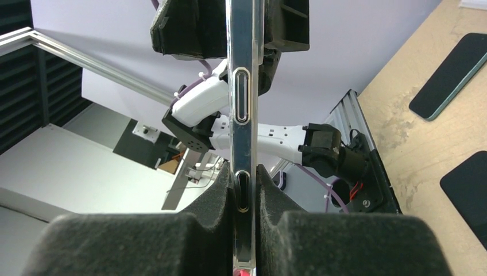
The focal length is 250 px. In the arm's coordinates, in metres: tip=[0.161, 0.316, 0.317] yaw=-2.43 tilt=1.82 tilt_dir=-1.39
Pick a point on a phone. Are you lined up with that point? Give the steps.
Phone: pixel (464, 61)
Spot straight below the gripper: right of the image
Offset right in the image: about 0.206 m (measured parallel to the ground, though from here the point appears left of the landing spot)
Offset up in the image: about 0.274 m
Image right, in the arm's axes = (cos(yaw), sin(yaw)) = (cos(-2.43), sin(-2.43)) = (-0.757, -0.653)
Image up, in the arm's axes = (-sin(yaw), cos(yaw)) = (0.653, -0.757)
Move = offset right * image right + offset up * image up = 0.206 * (-0.757, -0.653) + 0.274 * (0.653, -0.757) = (0.023, -0.342) m
Goal = tip + move = (0.161, 0.316) + (0.023, -0.342) = (0.184, -0.026) m
Distance to move = sqrt(0.023^2 + (-0.342)^2) = 0.343 m
Lined up (within 0.02 m)? 0.343 >= 0.02, so no
